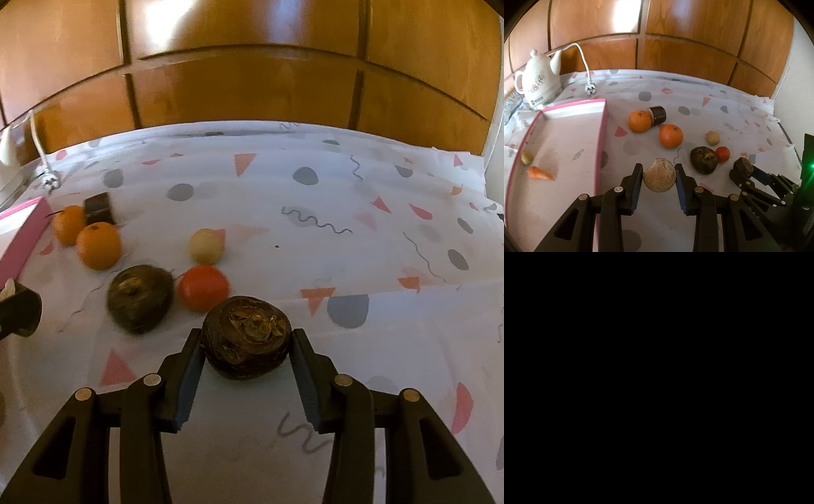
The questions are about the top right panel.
<question>Can the hand, opened 0.02 metres, get around the round tan fruit at (659, 175)?
a. No
b. Yes</question>
<answer>a. No</answer>
<question>What is the depth value of the dark cylindrical jar at (658, 115)?
a. 0.323 metres
b. 0.210 metres
c. 0.497 metres
d. 0.136 metres</question>
<answer>b. 0.210 metres</answer>
<question>Which one's further back, the red tomato at (722, 154) or the round tan fruit at (659, 175)?
a. the red tomato
b. the round tan fruit</question>
<answer>a. the red tomato</answer>
